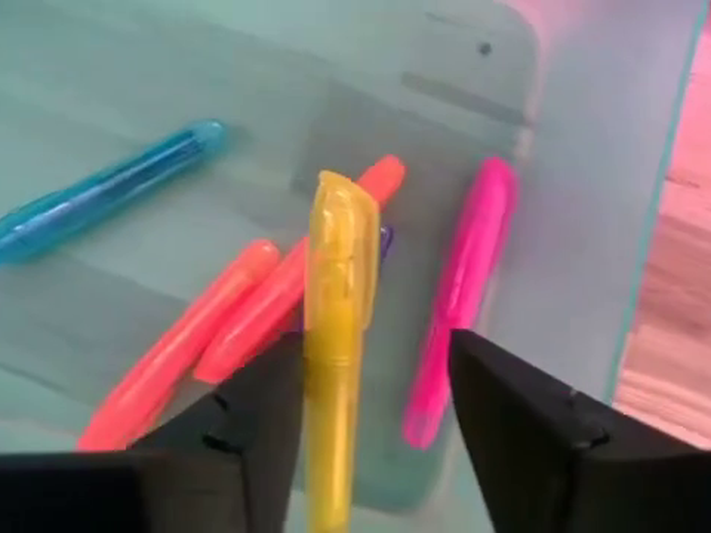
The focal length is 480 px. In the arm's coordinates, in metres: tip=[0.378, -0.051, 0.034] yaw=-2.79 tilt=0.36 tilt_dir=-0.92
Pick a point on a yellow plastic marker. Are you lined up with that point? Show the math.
Yellow plastic marker: at (345, 213)
Spot straight below the gripper: (384, 324)
Gap right in the picture ≈ -0.008 m
Gap up in the picture ≈ 0.030 m
Picture right, in the arm's axes = (cos(yaw), sin(yaw)) = (cos(-2.79), sin(-2.79)) = (-0.939, -0.344)
Picture up, in the arm's axes = (-sin(yaw), cos(yaw)) = (0.344, -0.939)
Move = gap right × picture right + gap up × picture up = -0.008 × (-0.939, -0.344) + 0.030 × (0.344, -0.939) = (0.018, -0.025) m
Target = tip + move = (0.378, -0.051) + (0.018, -0.025) = (0.396, -0.076) m
Length of the move = √(0.018² + (-0.025)²) = 0.031 m
Lined up (within 0.02 m)? 0.031 ≥ 0.02, so no
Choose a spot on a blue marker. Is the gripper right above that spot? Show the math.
Blue marker: at (65, 212)
Spot straight below the gripper: (384, 324)
Gap right in the picture ≈ -0.101 m
Gap up in the picture ≈ 0.035 m
Picture right, in the arm's axes = (cos(yaw), sin(yaw)) = (cos(-2.79), sin(-2.79)) = (-0.939, -0.344)
Picture up, in the arm's axes = (-sin(yaw), cos(yaw)) = (0.344, -0.939)
Move = gap right × picture right + gap up × picture up = -0.101 × (-0.939, -0.344) + 0.035 × (0.344, -0.939) = (0.107, 0.002) m
Target = tip + move = (0.378, -0.051) + (0.107, 0.002) = (0.485, -0.049) m
Length of the move = √(0.107² + 0.002²) = 0.107 m
Lined up (within 0.02 m)? 0.107 ≥ 0.02, so no
